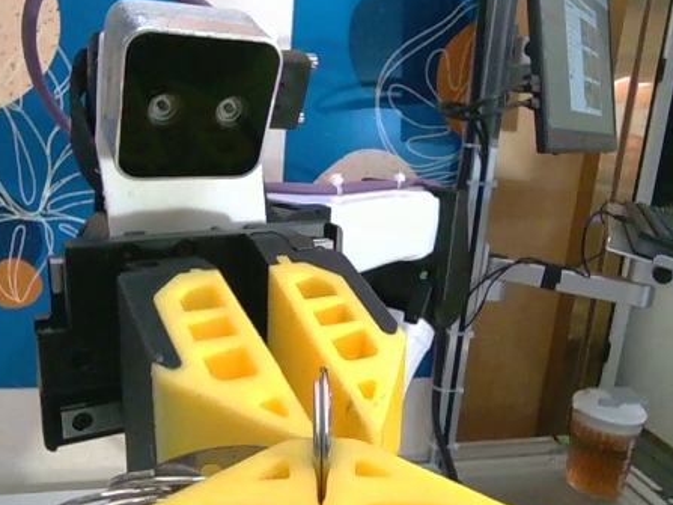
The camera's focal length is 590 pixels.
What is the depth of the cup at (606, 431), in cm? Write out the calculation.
Physical span ≈ 14.1 cm
Opposite edges: (600, 496), (611, 391)
Span in the image = √((611 - 600)² + (496 - 391)²) = 106 px
Depth = focal length × physical span / span in the image = 590 × 14.1 / 106 = 78.5 cm
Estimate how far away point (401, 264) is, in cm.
50.6
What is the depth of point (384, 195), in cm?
43.3
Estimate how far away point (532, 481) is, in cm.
81.8
